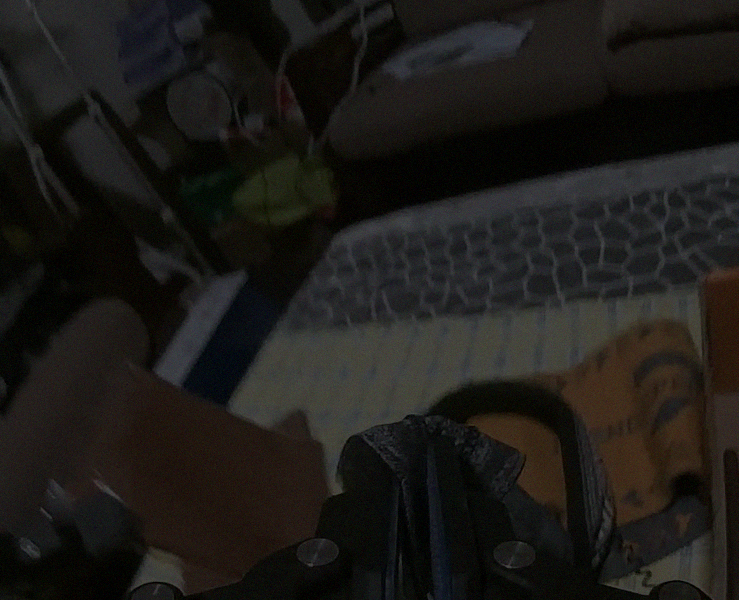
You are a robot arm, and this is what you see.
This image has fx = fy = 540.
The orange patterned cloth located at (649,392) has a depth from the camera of twenty-seven centimetres.
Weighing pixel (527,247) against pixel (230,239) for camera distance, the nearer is pixel (527,247).
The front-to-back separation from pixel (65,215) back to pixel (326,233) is fifty-two centimetres.
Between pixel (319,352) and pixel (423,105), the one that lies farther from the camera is pixel (423,105).
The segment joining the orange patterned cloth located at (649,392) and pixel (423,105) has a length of eighty-six centimetres.
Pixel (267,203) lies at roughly one hundred thirty-six centimetres from the camera.
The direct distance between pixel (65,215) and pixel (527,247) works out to eighty-seven centimetres.
